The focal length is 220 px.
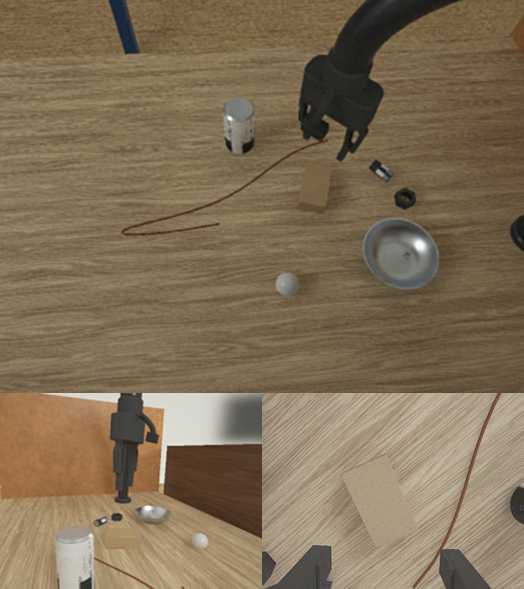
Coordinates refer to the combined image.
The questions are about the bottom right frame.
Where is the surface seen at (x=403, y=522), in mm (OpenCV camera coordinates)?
(12, 37, 265)

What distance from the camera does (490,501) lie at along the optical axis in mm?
304

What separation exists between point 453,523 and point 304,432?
22.9 cm

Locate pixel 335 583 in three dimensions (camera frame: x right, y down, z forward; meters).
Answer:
(-0.084, 0.134, 0.318)

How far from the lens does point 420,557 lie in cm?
31.6

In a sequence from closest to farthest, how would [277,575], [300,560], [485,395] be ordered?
1. [300,560]
2. [485,395]
3. [277,575]

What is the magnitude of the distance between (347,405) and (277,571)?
0.815ft

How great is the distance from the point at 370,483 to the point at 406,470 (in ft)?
0.195

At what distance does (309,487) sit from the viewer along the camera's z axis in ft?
0.940

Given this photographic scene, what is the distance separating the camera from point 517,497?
28.6 centimetres

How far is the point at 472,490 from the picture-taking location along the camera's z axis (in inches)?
11.78

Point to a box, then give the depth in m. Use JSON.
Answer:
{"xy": [379, 501], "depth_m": 0.258}

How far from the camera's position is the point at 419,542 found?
311 mm

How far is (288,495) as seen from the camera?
28.7 centimetres

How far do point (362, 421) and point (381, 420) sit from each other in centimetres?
2.4

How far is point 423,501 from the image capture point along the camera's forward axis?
0.981 ft

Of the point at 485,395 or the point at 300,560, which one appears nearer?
the point at 300,560
